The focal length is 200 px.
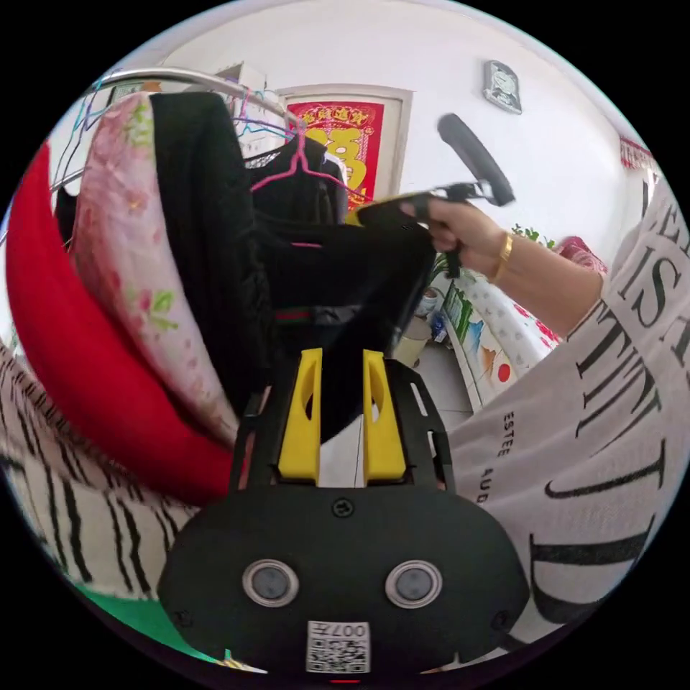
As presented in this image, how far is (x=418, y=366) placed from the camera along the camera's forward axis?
1637 mm

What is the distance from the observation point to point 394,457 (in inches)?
2.55

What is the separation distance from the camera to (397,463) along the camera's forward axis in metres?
0.063

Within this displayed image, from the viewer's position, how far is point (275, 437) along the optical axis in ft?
0.228

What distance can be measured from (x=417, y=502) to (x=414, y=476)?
0.041 feet

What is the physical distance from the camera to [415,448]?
0.222 feet

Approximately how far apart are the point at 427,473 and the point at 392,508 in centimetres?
2.1

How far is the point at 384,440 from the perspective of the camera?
0.071 m

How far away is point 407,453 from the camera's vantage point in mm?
66

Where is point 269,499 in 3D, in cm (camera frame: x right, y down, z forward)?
(-2.2, 4.2, 4.6)

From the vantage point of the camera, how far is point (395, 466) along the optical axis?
6.2cm

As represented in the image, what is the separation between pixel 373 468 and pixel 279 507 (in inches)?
1.29

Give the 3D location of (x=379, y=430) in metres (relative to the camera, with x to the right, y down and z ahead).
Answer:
(0.013, 0.031, 0.074)

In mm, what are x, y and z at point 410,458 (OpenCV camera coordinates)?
(22, 38, 64)

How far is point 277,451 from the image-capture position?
6.5 cm
